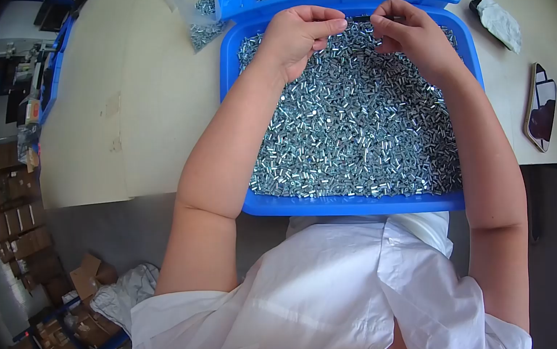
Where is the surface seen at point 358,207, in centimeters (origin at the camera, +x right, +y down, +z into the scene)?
(11.0, 4.5, 29.2)

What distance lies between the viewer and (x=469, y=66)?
0.652 feet

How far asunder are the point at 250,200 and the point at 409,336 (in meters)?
0.27

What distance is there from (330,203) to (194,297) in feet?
0.70

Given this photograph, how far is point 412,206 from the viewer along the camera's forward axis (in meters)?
0.27

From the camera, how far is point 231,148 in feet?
0.81

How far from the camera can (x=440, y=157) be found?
244 mm

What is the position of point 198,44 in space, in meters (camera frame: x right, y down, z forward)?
(-0.150, -0.238, 0.339)

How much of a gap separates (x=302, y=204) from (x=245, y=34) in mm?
280

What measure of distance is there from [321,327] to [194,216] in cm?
18.6

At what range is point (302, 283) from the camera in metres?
0.18

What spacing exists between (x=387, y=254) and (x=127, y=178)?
0.54m

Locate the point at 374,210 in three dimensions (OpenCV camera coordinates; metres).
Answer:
(0.132, 0.049, 0.285)

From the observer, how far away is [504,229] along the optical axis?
14.7cm

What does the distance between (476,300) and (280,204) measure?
28.0cm

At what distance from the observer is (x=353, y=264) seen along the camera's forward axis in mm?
206

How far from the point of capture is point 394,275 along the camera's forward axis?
0.20 m

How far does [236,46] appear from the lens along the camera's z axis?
0.31m
